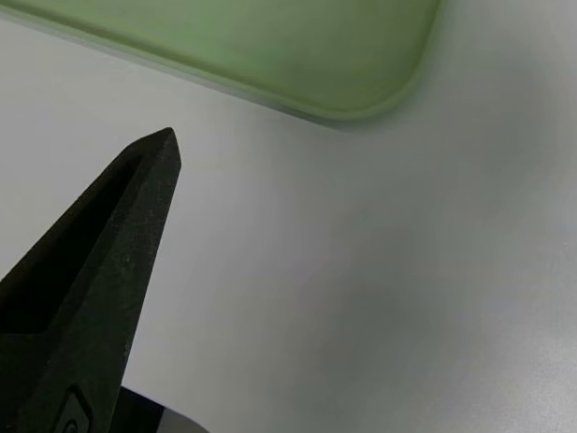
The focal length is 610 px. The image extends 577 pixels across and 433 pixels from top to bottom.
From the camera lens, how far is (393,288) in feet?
0.809

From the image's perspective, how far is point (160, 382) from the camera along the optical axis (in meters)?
0.281

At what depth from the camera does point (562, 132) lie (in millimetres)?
224

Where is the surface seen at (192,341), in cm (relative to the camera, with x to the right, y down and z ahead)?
(-4.1, 5.4, 27.6)

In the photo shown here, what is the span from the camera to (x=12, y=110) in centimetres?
30.2

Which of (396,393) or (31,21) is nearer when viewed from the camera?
(396,393)

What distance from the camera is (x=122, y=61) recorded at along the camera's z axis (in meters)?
0.283

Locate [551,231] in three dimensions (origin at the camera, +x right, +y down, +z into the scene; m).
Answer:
(0.102, 0.006, 0.226)

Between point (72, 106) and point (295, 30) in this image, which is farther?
point (72, 106)

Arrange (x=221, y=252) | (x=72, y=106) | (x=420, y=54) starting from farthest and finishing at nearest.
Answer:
(x=72, y=106) > (x=221, y=252) > (x=420, y=54)

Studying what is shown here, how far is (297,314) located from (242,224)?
4.5 cm

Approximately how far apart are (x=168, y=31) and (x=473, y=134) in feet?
0.465

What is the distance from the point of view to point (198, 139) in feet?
0.893

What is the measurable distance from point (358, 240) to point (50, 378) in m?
0.186

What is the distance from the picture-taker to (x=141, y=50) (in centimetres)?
27.8

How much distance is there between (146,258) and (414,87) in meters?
0.166

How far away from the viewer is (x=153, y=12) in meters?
0.275

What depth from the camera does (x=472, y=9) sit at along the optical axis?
233 mm

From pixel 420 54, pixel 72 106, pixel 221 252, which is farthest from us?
pixel 72 106

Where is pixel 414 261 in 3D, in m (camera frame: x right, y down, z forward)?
(0.051, 0.018, 0.243)

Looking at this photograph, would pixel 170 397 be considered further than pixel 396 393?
Yes

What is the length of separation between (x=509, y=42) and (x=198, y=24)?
0.133 m

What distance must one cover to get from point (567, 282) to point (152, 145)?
0.584 feet
